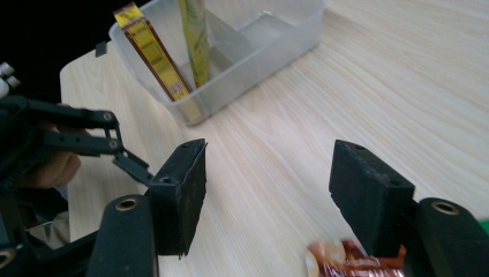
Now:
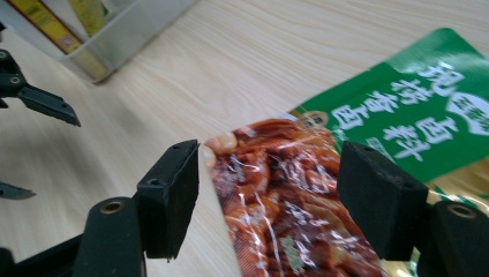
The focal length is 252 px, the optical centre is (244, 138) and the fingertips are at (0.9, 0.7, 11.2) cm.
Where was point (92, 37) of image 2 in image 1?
[201, 87]
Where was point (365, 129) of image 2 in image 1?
out of view
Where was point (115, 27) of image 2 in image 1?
[225, 78]
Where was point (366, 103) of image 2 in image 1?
out of view
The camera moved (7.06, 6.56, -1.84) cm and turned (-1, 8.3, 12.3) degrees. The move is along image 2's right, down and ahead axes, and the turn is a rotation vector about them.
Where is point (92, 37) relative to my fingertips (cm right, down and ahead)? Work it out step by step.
Same point in image 1: (201, 87)
Lens distortion: small
Without the rotation = (201, 87) rotated by (1, -8.3, -12.3) degrees = (151, 95)
Disparity in x = 151 - 92 = 59 px
Pixels from centre = 151 - 244 = -93 px
Depth = (focal length · move right - pixels from centre · move ahead) / disparity = (252 · 7.06 - (-93) · (-1.84)) / 59 = (1779.12 - 171.12) / 59 = 1608 / 59 = 27.3 cm
Right of the camera ≈ -16.6 cm
Down from the camera ≈ -11.1 cm
From the fingertips = (right, down, depth) - fingertips = (-16.6, -11.1, 27.3) - (0.9, 0.7, 11.2) = (-17.5, -11.8, 16.1) cm
If I closed now, would that point be between the fingertips? no
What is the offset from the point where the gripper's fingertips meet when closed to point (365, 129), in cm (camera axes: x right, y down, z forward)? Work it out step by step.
Same point in image 1: out of view, so can't triangulate
Estimated depth ≈ 18.6 cm
Right of the camera = (x - centre x) · depth / focal length = (365 - 244) · 18.6 / 252 = 8.9 cm
Down from the camera = (y - centre y) · depth / focal length = (129 - 138) · 18.6 / 252 = -0.7 cm
From the fingertips = (right, down, depth) - fingertips = (8.9, -0.7, 18.6) - (0.9, 0.7, 11.2) = (8.0, -1.4, 7.4) cm
If I closed now, would that point be between the fingertips? no
